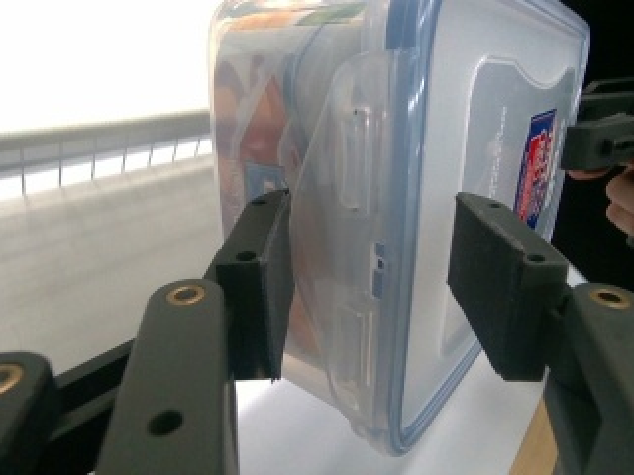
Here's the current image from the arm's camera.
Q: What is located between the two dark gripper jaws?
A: A clear plastic container
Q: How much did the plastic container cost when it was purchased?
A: The photo does not show a price, so its cost cannot be determined.
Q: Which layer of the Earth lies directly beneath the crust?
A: The mantle
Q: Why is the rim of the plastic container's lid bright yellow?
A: The rim of the lid is not yellow; it is blue.
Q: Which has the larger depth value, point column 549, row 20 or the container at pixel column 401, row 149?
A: point column 549, row 20
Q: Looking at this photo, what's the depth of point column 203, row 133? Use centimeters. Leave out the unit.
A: 47.6
